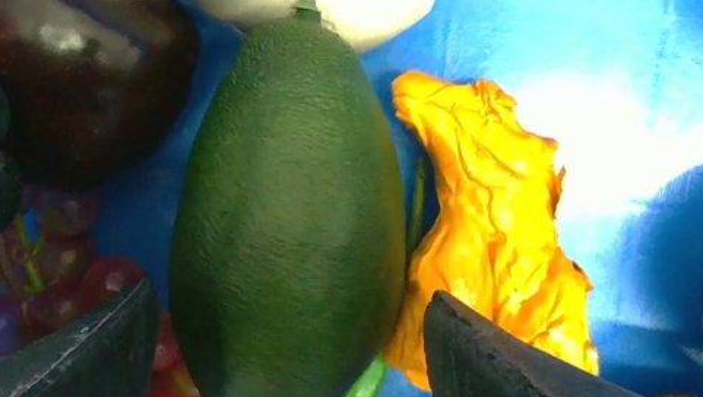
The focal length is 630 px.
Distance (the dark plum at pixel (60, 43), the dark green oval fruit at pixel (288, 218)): 5.8 cm.
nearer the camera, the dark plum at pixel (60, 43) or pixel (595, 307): The dark plum at pixel (60, 43).
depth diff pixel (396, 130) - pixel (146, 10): 3.5 cm.
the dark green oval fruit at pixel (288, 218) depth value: 12.3 cm.
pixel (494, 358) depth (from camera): 9.9 cm.
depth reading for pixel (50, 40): 12.3 cm.
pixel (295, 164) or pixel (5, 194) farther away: Pixel (295, 164).
